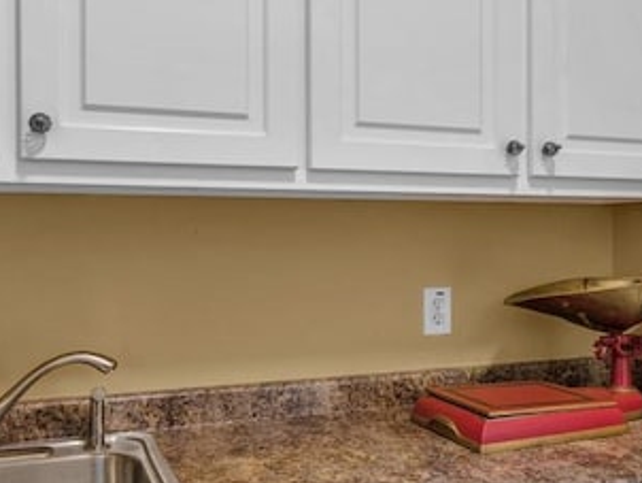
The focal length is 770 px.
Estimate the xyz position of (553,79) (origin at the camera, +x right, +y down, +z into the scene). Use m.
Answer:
(0.46, -0.32, 1.52)

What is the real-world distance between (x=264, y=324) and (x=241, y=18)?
66 centimetres

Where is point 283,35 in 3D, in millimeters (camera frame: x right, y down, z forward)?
(-63, -346, 1281)

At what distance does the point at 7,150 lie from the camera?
3.69 feet

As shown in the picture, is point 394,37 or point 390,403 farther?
point 390,403

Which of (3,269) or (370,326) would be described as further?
(370,326)

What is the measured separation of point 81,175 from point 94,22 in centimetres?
23

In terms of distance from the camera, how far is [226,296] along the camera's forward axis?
160 centimetres

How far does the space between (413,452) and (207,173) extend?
0.63 m

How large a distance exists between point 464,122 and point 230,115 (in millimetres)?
451

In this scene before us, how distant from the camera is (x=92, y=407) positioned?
1377 millimetres

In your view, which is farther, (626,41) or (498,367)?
(498,367)

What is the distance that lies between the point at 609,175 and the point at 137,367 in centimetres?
103

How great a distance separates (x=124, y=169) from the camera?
1.19 metres

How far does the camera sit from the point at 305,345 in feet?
5.49

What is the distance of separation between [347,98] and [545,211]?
821 mm

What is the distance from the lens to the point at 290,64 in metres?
1.29

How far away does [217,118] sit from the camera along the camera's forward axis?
4.08 ft

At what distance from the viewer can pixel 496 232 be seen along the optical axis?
1882 millimetres

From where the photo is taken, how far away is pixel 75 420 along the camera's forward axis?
1.45 metres

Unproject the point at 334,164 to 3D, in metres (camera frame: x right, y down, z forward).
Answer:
(0.02, -0.13, 1.32)
